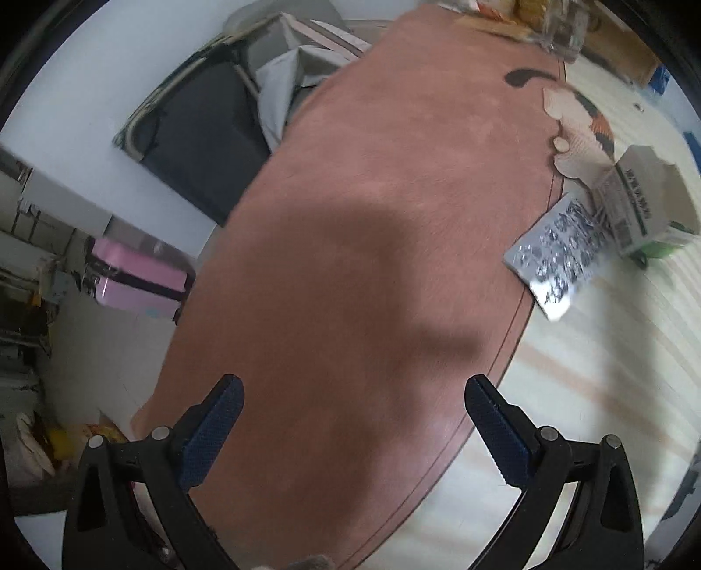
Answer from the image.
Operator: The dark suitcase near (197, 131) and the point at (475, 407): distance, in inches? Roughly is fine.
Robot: It comes to 38in.
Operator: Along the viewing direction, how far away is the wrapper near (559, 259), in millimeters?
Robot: It's 195mm away.
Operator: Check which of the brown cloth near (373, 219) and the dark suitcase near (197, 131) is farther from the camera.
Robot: The dark suitcase.
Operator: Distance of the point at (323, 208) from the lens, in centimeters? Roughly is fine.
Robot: Its depth is about 25cm.
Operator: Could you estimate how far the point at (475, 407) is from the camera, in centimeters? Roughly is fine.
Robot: Around 10cm.
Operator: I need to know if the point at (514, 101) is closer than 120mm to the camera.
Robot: No
